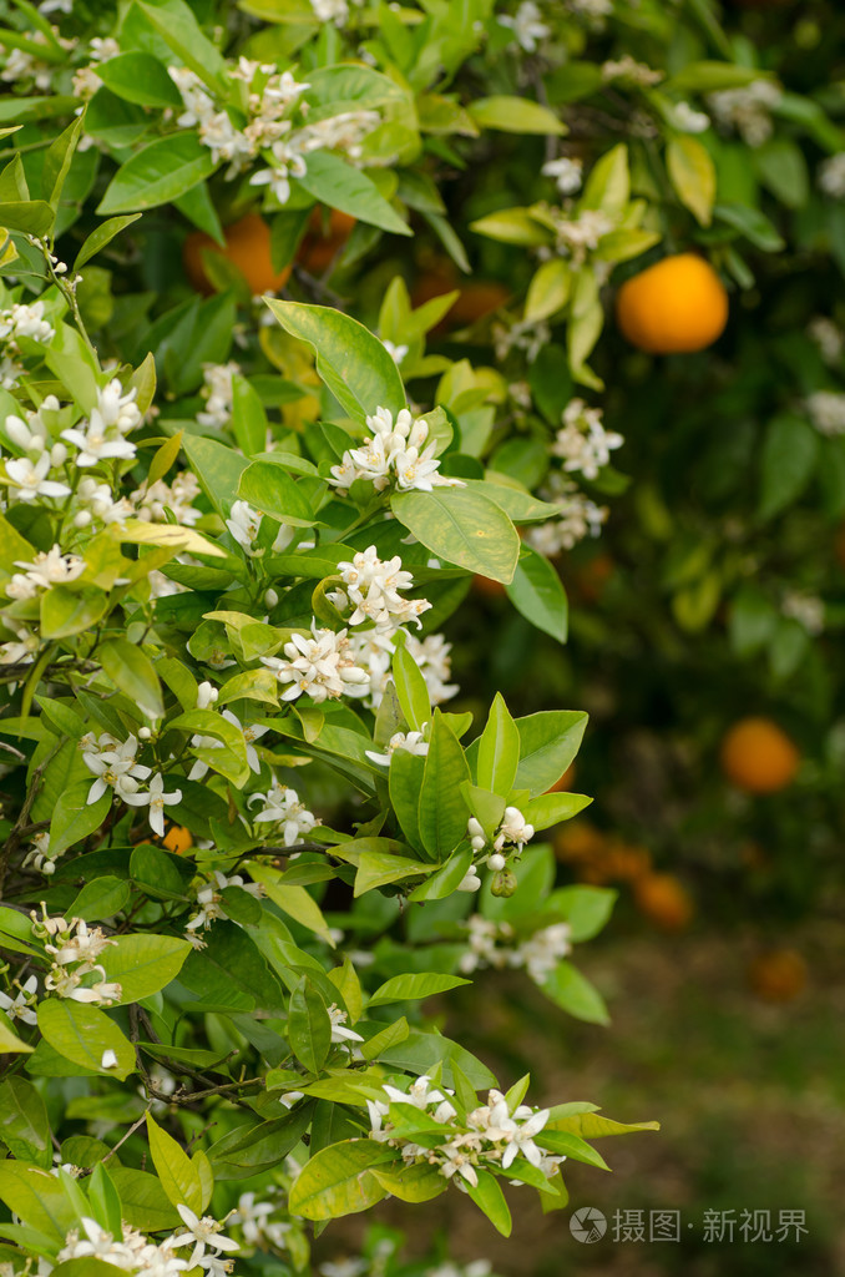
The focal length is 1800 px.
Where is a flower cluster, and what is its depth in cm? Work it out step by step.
Pixel: (266, 124)
Endpoints: (183, 104), (360, 150)
Apparent size = sqrt((360 - 183)**2 + (150 - 104)**2) = 183 px
True size ~ 9.6 cm
Depth = focal length * true size / apparent size = 1800 * 9.6 / 183 = 94.4 cm
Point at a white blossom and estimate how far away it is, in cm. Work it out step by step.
Pixel: (318, 667)
Endpoints: (261, 657), (368, 675)
Apparent size = sqrt((368 - 261)**2 + (675 - 657)**2) = 109 px
True size ~ 4.6 cm
Depth = focal length * true size / apparent size = 1800 * 4.6 / 109 = 76.0 cm
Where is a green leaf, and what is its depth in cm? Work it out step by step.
Pixel: (443, 791)
Endpoints: (440, 712), (441, 858)
Apparent size = sqrt((441 - 440)**2 + (858 - 712)**2) = 146 px
True size ~ 6.2 cm
Depth = focal length * true size / apparent size = 1800 * 6.2 / 146 = 76.4 cm
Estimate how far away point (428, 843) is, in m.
0.77
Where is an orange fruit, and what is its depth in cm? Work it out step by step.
Pixel: (673, 306)
Endpoints: (618, 323), (724, 288)
Apparent size = sqrt((724 - 618)**2 + (323 - 288)**2) = 112 px
True size ~ 8.0 cm
Depth = focal length * true size / apparent size = 1800 * 8.0 / 112 = 128.6 cm
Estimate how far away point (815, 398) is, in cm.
152.1
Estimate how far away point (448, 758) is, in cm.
76.5
